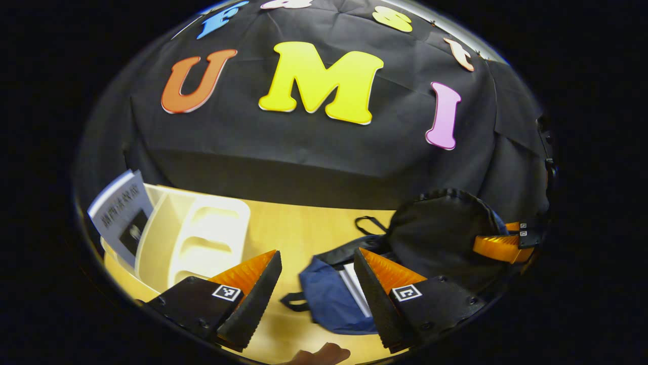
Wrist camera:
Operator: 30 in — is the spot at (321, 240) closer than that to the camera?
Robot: yes
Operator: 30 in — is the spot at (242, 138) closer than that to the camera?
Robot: yes
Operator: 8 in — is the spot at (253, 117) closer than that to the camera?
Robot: no
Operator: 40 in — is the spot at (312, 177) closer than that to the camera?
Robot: yes
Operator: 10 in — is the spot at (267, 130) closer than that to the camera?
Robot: no
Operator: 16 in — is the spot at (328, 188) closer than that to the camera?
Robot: no
